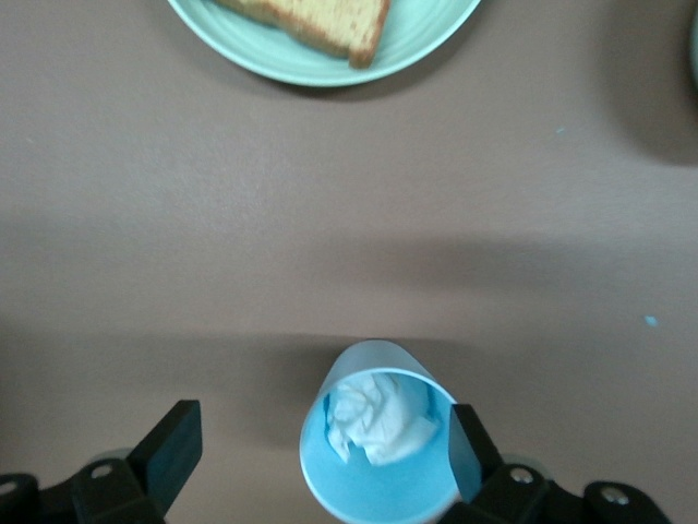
Camera-to-spot at (665, 274) range? Reply in plain English.
The spot at (665, 274) appears at a camera distance of 26.3 cm.
How far back from the lens is the spot at (470, 290)? Reply in plain English.
Measured from the camera, the spot at (470, 290) is 26.3 cm away.
In this image, is the spot at (421, 152) over 30 cm away from the camera? Return a boolean.
false
What distance separates the spot at (273, 454) from the camera? Reply in plain English.
From the viewpoint of this photo, the spot at (273, 454) is 27.3 cm away.
How far is the spot at (512, 338) from where the picture was taken? Reply in plain English.
Seen from the camera, the spot at (512, 338) lies at a depth of 26.7 cm.
Are the camera and the spot at (23, 437) more than 15 cm apart? Return a boolean.
true
